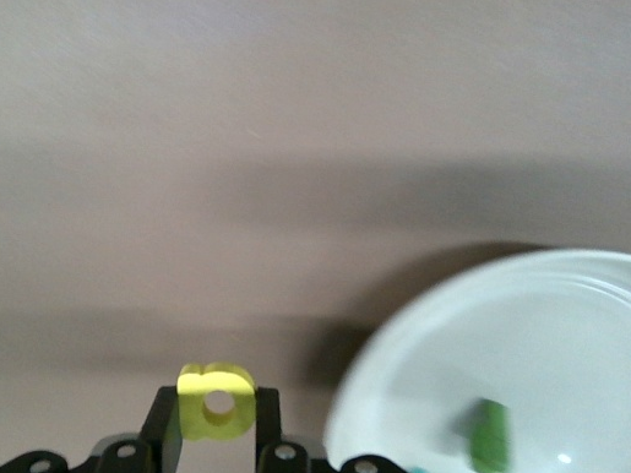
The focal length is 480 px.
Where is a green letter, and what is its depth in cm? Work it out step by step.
Position in the image: (490, 438)
Edge pixels: (471, 438), (507, 438)
Apparent size = 507 − 471 = 36 px
True size ≈ 1.7 cm
Depth = focal length × true size ÷ apparent size = 480 × 1.7 ÷ 36 = 22.7 cm
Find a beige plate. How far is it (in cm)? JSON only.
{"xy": [543, 341], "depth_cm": 22.2}
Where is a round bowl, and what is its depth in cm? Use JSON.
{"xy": [420, 402], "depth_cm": 23.4}
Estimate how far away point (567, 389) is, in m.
0.230
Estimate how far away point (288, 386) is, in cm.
23.9
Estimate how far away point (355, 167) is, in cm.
20.8
